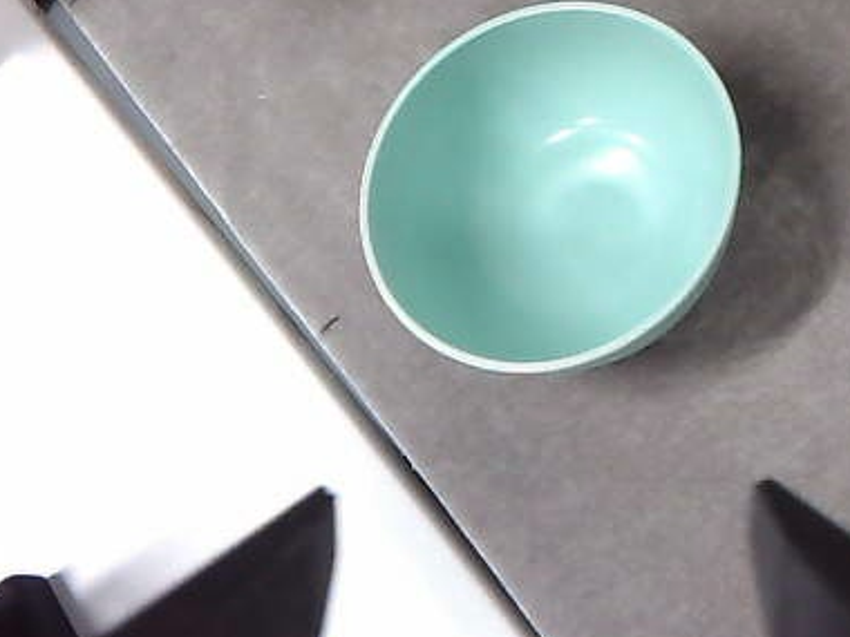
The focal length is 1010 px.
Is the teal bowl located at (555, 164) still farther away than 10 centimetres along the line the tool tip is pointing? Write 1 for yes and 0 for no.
1
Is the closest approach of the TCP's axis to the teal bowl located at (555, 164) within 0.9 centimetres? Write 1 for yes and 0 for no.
0
